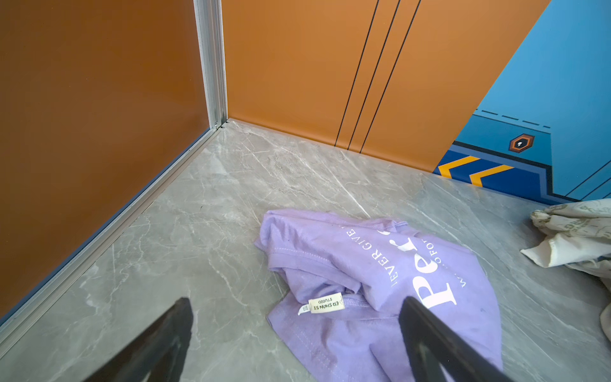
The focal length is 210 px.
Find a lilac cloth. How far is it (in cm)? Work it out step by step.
Position in the image: (374, 260)
Opposite edges: (286, 296), (493, 292)
Span in pixels = sqrt((493 - 286)^2 + (296 - 292)^2) = 207 px
Physical span ≈ 25.7 cm
Distance = focal length * physical span / span in pixels = 210 * 25.7 / 207 = 26.1 cm
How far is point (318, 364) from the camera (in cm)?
23.9
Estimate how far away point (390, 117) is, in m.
0.524
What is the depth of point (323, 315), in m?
0.259
